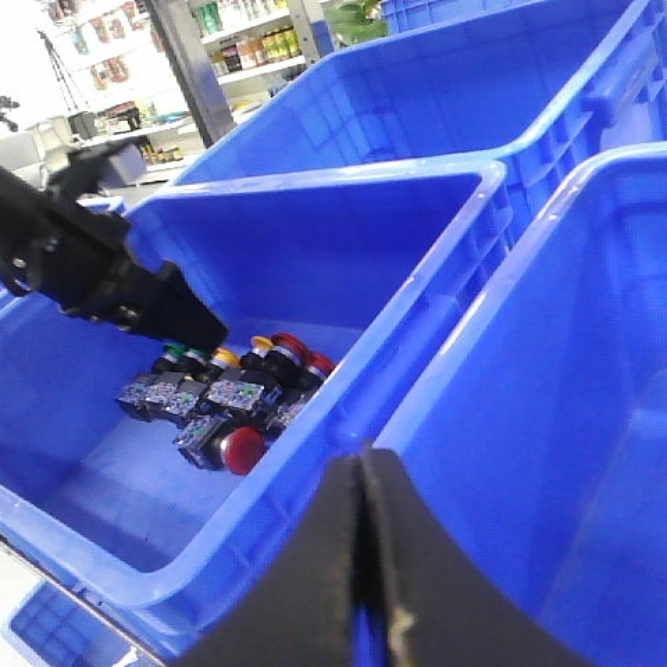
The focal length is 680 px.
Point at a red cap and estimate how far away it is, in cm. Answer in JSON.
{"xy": [245, 450], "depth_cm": 55.0}
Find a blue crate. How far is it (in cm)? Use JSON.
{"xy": [596, 434], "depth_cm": 40.4}
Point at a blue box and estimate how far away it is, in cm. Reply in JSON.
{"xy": [361, 260], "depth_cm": 56.4}
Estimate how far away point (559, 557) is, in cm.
37.6
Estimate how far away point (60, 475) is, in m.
0.65
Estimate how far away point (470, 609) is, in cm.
7.0
